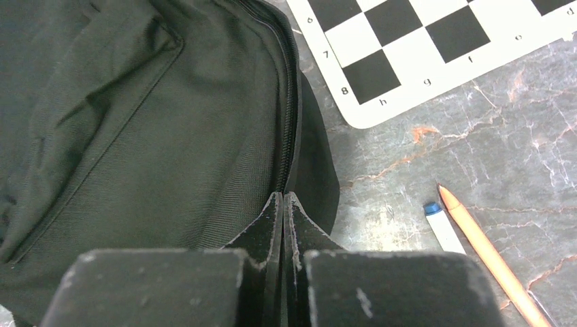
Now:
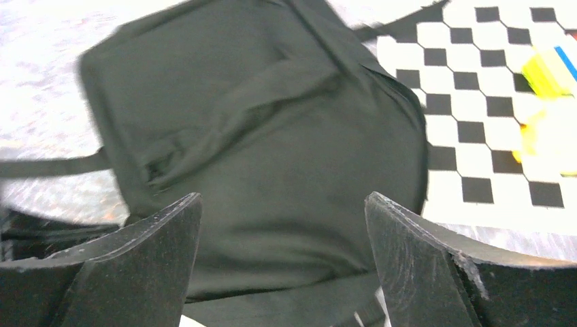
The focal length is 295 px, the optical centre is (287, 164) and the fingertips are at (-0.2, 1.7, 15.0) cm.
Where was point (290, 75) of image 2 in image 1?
[97, 48]
